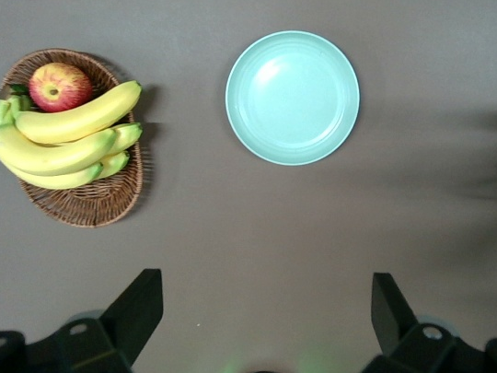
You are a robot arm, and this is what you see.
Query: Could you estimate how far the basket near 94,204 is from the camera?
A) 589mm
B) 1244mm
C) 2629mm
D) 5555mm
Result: A
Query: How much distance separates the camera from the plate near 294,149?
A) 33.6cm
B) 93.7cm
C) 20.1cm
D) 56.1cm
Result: D
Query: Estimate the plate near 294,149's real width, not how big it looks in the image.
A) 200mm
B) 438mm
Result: A
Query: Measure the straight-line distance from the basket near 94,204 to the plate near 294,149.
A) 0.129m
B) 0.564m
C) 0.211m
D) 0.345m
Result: D
